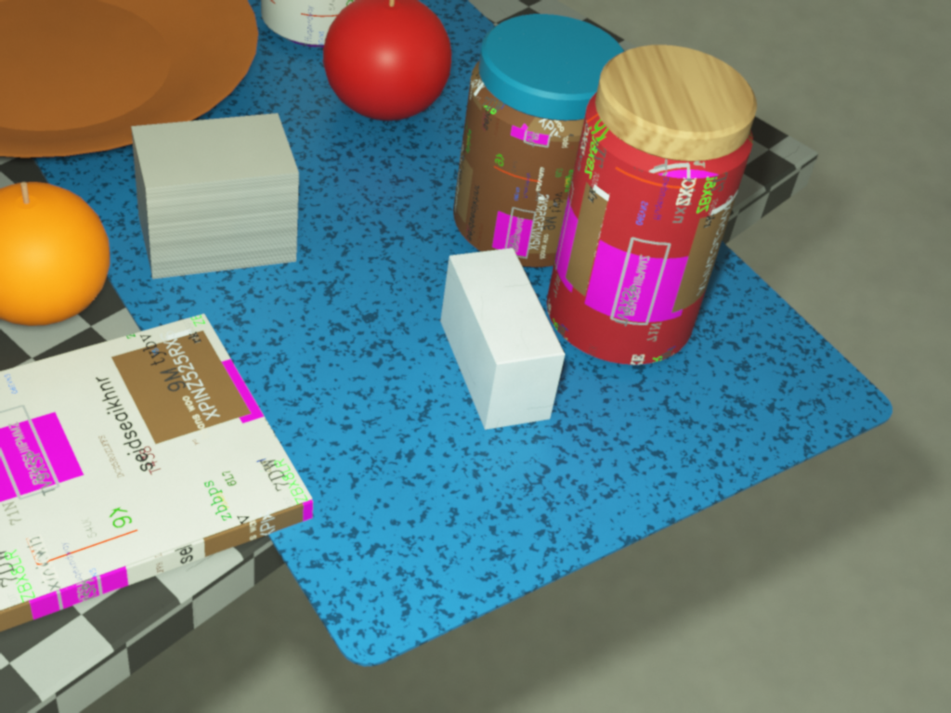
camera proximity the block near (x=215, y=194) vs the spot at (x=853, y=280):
the block near (x=215, y=194)
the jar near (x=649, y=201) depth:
22.7 inches
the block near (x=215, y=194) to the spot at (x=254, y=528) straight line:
6.7 inches
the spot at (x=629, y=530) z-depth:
23.0 inches
